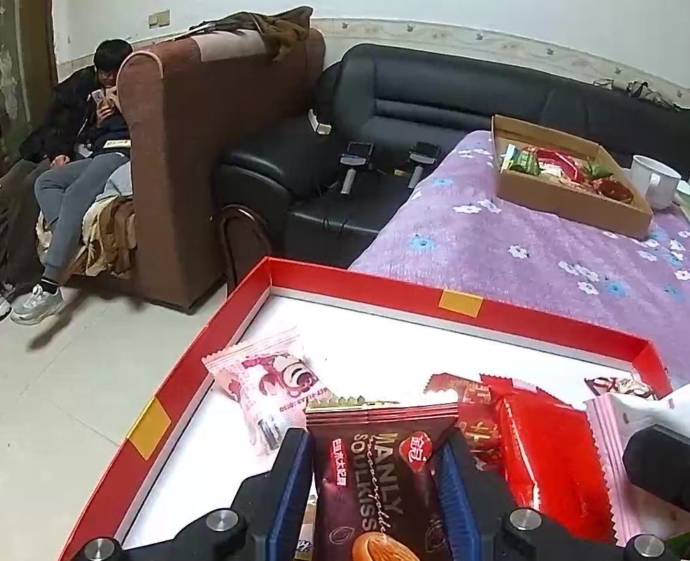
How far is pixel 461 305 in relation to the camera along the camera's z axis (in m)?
0.246

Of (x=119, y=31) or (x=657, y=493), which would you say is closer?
(x=657, y=493)

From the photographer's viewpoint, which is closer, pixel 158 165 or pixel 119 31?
pixel 158 165

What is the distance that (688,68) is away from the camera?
3.762ft

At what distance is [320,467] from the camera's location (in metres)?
0.106

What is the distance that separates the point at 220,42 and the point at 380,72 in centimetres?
64.1

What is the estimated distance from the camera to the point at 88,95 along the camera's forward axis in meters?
1.642

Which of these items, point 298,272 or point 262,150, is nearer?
point 298,272

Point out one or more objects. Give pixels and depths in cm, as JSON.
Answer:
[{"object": "pink cartoon packet", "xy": [266, 380], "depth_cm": 18.5}, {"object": "white mug", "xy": [657, 177], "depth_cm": 46.9}, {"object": "purple flowered cloth", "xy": [633, 270], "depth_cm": 35.2}, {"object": "dark brown cookie packet", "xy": [386, 518], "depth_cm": 9.5}]

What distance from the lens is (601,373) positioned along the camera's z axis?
225 mm

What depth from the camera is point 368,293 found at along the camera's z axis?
0.854 feet

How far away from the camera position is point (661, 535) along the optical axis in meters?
0.081

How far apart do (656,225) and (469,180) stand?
0.261 metres

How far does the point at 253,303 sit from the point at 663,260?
1.391ft

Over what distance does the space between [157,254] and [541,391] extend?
4.454 feet

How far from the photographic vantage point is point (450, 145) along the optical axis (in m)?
1.394

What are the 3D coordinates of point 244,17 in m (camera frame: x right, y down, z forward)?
(-0.353, -0.912, 1.229)

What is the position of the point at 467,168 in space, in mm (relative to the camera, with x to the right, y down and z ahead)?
(155, -147, 520)
